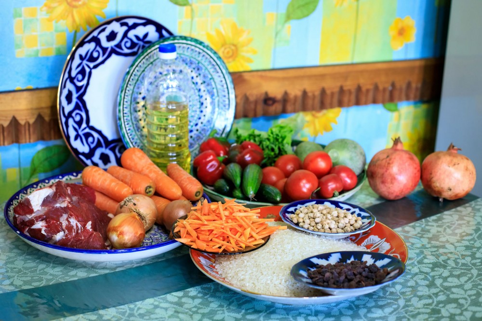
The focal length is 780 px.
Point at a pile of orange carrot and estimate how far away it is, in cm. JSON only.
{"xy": [140, 182], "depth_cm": 135.9}
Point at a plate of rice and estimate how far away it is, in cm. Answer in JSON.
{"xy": [286, 254], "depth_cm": 118.1}
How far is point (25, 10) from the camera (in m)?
1.432
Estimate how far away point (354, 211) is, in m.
1.298
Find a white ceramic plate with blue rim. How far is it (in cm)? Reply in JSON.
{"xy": [147, 248], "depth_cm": 117.8}
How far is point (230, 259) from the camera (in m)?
1.176
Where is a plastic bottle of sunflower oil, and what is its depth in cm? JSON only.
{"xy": [167, 111], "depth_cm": 148.7}
